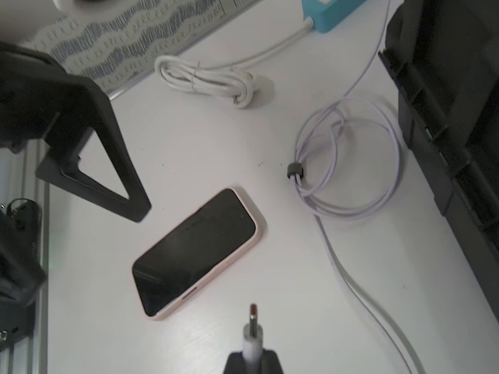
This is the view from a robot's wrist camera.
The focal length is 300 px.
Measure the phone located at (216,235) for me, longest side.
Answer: Maybe 15.5 cm.
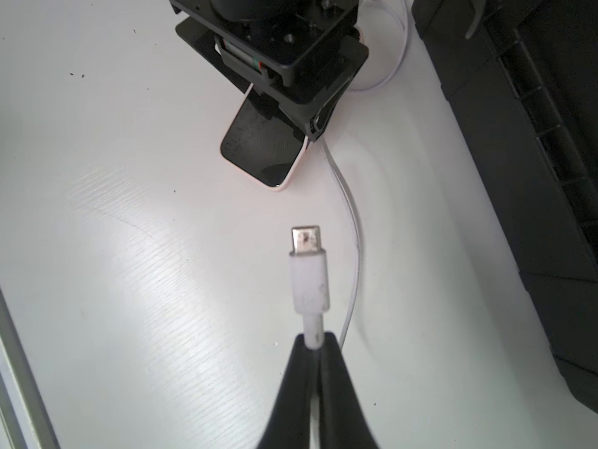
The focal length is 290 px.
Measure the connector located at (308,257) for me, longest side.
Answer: Maybe 3.3 cm.
